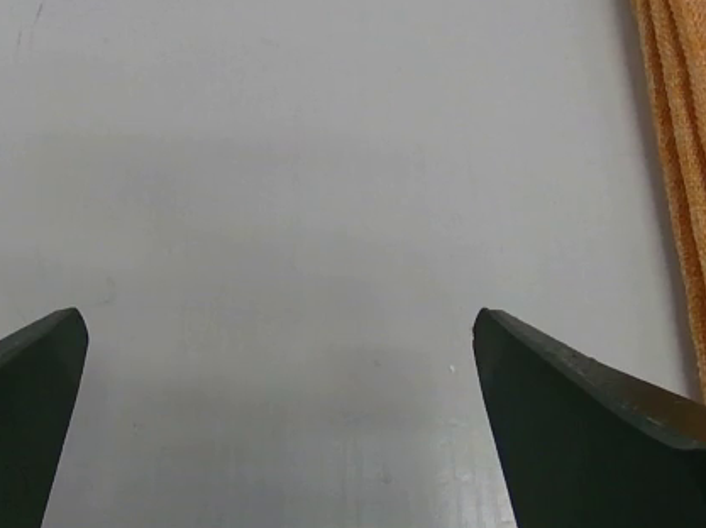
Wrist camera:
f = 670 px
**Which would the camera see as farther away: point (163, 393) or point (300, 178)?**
Point (300, 178).

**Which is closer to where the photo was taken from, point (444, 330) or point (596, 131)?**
Point (444, 330).

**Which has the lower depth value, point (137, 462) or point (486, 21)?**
Point (137, 462).

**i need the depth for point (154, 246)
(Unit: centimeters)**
20.5 centimeters.

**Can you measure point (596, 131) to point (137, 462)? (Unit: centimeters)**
18.2 centimeters.

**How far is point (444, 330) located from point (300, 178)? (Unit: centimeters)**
6.7 centimeters.

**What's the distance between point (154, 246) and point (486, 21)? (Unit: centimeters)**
14.6 centimeters.

